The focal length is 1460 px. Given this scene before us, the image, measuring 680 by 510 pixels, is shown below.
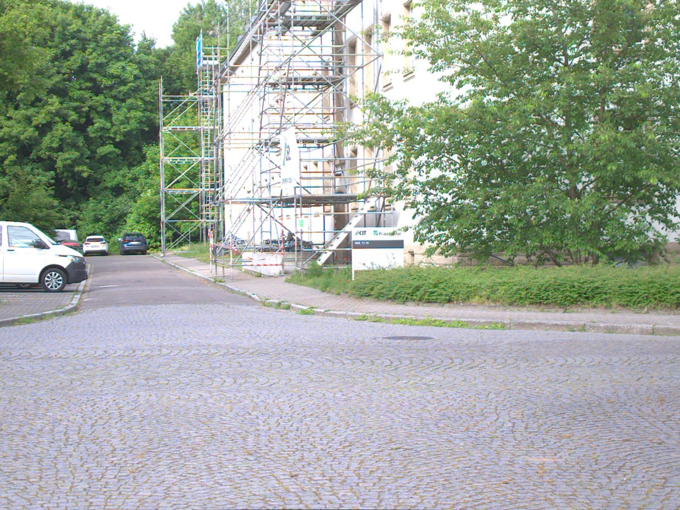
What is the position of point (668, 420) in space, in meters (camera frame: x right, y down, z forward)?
(2.66, 1.33, 11.83)

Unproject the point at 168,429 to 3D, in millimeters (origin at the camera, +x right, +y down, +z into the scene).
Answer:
(-1320, 1332, 11163)

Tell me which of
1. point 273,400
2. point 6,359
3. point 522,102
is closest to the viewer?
point 273,400

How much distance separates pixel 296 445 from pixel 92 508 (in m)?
2.51

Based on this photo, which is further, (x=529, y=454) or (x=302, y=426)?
(x=302, y=426)

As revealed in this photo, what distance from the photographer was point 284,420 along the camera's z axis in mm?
11720

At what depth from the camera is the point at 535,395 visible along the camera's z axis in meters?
13.6

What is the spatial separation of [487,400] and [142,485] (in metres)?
5.05

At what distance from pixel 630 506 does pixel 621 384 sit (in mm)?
6443

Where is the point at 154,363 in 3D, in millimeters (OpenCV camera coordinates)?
(-2117, 1222, 16557)

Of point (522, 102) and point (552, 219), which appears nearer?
point (552, 219)

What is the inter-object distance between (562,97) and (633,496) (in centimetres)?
2188

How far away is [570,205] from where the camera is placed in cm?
2854

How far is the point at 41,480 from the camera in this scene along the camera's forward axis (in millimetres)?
8961

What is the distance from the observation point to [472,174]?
34.9m

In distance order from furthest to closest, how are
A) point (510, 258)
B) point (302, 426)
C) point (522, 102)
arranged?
1. point (510, 258)
2. point (522, 102)
3. point (302, 426)

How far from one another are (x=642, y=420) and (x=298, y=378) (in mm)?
4454

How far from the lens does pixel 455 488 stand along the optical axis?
875cm

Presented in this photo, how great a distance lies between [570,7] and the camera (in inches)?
1157

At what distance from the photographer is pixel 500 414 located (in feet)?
40.0

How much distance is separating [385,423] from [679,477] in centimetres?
290

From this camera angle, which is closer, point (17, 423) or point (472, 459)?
point (472, 459)

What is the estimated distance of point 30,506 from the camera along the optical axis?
8117mm
